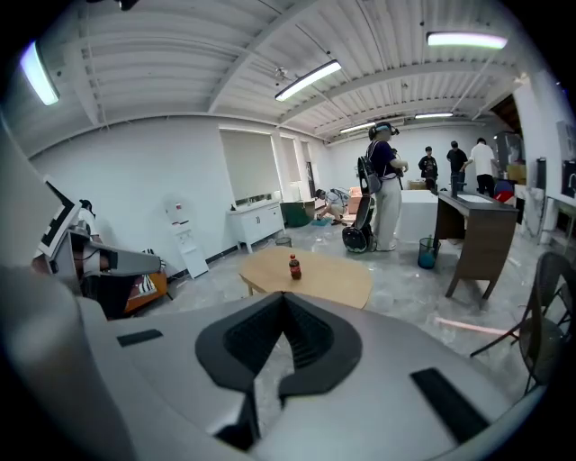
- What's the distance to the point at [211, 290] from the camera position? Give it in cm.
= 152.0
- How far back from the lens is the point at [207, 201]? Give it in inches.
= 87.5
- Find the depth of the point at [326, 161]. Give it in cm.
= 526.1
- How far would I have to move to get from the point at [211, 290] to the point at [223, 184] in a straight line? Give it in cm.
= 189.8
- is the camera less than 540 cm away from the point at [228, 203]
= yes
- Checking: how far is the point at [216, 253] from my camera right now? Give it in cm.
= 239.4
